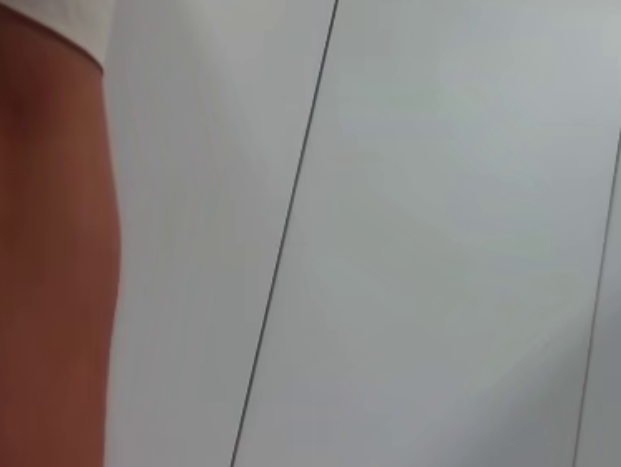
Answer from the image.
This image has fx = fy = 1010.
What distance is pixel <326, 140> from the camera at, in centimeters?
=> Around 107.3 cm
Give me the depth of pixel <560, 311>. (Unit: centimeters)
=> Around 110.4 cm
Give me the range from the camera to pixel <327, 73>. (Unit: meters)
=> Around 1.095 m
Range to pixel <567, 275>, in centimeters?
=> Around 111.7 cm
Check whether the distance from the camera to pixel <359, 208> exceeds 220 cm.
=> No
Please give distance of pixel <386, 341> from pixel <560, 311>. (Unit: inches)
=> Around 8.2 in
